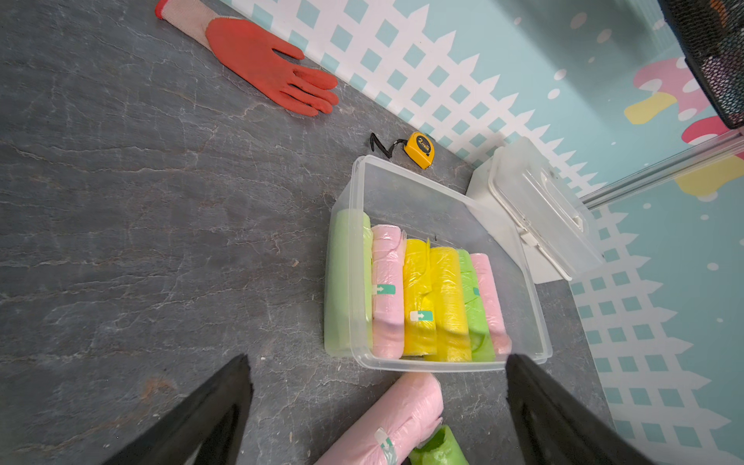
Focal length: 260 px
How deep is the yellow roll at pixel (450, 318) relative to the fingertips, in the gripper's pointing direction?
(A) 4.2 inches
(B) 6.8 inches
(B)

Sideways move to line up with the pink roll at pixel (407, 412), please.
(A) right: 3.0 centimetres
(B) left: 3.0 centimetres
(A)

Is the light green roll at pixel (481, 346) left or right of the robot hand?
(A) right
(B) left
(A)

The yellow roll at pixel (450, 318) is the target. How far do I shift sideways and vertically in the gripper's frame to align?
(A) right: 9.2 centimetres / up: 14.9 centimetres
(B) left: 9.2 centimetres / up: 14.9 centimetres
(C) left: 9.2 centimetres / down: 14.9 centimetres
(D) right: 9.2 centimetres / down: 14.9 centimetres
(D)

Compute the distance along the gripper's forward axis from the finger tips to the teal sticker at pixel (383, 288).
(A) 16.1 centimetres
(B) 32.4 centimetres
(A)

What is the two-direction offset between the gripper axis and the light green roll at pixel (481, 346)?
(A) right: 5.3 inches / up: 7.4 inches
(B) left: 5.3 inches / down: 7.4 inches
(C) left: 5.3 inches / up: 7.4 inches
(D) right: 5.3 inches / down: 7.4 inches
(D)

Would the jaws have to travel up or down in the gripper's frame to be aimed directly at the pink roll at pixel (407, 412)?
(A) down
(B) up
(A)

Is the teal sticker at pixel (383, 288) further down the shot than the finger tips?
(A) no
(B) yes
(A)

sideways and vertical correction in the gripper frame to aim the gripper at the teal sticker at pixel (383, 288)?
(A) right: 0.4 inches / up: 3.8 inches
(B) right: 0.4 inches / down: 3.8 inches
(B)

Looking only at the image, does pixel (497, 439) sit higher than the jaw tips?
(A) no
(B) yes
(A)

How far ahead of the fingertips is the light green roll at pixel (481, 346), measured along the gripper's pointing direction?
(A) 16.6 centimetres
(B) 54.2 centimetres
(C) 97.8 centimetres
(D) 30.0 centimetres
(A)

